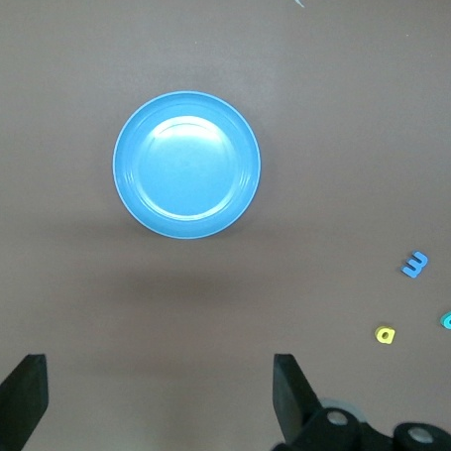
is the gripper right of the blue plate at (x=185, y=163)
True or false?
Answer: False.
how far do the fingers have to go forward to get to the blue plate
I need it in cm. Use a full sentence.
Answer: Depth-wise, along the approach, the blue plate lies in front of the fingers by 37.7 centimeters.
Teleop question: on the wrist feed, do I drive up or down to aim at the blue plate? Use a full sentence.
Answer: In the wrist camera image, pointing straight at the blue plate requires the gripper to move up.
